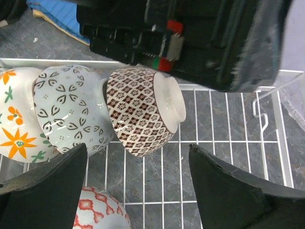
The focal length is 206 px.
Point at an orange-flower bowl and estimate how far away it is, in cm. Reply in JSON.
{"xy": [3, 113], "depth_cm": 19.7}
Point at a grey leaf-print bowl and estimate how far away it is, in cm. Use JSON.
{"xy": [69, 108], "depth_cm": 19.9}
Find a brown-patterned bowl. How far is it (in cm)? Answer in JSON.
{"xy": [145, 108], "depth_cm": 21.1}
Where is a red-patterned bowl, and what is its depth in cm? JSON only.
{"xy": [100, 221], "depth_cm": 19.2}
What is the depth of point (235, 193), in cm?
7.7
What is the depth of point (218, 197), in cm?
9.4
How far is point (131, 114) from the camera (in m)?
0.211
